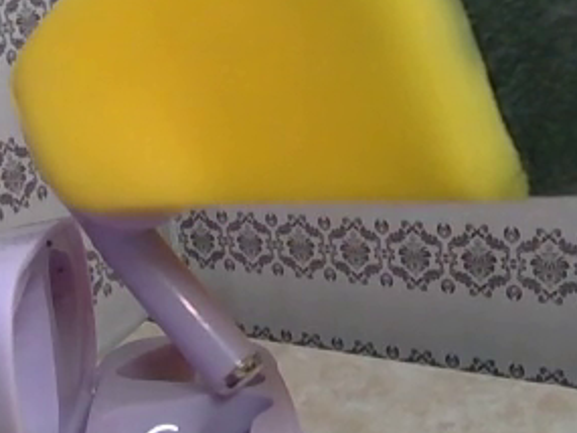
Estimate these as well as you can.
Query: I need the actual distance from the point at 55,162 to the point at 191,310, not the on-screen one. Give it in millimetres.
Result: 19 millimetres
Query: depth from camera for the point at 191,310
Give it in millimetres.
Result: 76 millimetres
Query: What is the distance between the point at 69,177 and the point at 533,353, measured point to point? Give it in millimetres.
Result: 729 millimetres
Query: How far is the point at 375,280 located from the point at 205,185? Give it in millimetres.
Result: 741 millimetres
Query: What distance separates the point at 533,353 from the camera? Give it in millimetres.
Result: 746 millimetres
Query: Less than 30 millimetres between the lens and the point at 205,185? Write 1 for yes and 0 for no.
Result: 0
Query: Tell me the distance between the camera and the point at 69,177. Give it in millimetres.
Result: 68 millimetres
